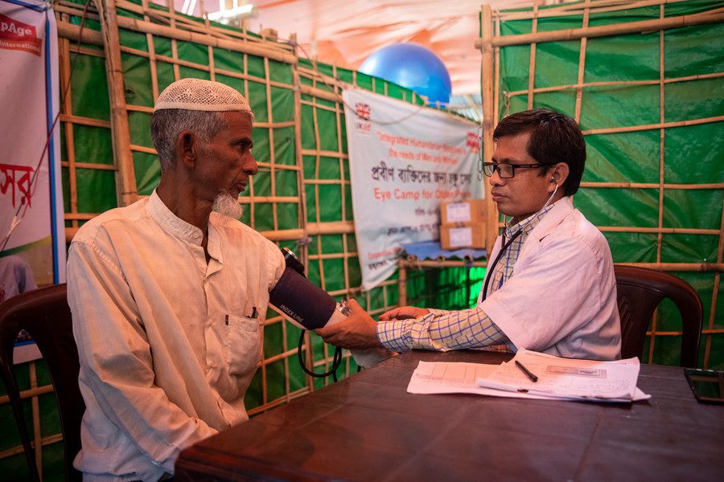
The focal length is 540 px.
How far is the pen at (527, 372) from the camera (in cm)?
134.0
